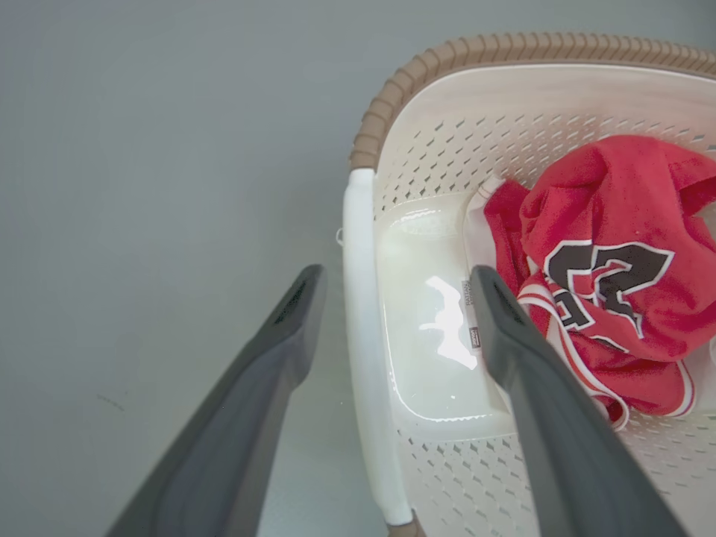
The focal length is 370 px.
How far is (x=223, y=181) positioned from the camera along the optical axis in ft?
0.946

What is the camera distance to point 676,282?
15.6 cm

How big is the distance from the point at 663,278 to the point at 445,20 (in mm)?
267

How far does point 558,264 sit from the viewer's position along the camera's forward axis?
172mm

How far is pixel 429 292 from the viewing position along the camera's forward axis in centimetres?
23.1

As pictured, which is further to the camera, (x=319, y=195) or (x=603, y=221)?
(x=319, y=195)

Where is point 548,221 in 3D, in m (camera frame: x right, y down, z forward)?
(0.093, -0.023, 0.171)

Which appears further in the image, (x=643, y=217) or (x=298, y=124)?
(x=298, y=124)

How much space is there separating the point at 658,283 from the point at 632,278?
1.2cm

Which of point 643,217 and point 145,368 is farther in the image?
point 145,368

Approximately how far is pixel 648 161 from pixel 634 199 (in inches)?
0.69

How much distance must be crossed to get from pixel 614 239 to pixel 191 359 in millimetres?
278

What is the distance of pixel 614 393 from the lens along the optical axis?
179 mm

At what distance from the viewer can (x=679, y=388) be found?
0.179m

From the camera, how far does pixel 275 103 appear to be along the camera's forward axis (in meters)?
0.286

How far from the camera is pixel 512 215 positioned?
0.207m

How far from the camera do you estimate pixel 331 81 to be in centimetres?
28.9

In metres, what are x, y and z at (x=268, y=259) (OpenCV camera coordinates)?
(-0.067, -0.007, 0.284)

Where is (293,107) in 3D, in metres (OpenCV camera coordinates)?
(-0.051, -0.127, 0.288)

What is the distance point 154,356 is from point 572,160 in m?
0.293

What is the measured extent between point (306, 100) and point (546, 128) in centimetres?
19.0
